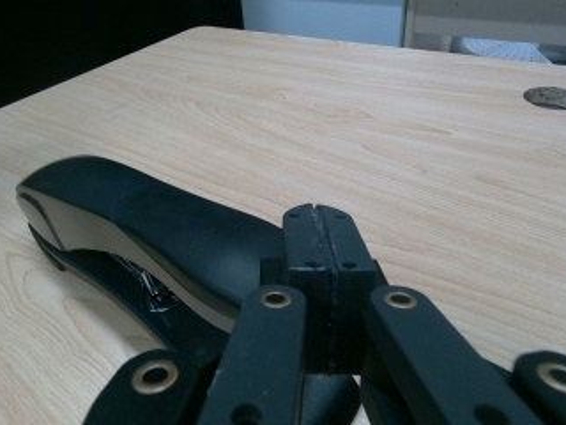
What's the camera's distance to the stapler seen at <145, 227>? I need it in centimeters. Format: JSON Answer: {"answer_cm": 16.1}
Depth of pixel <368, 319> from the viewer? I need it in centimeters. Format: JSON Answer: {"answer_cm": 7.0}
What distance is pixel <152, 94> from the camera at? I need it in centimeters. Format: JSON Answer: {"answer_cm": 45.5}
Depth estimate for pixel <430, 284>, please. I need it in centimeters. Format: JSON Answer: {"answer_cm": 21.1}
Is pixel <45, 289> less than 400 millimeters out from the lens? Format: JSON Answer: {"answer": true}
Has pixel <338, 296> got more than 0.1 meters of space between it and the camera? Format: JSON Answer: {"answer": false}
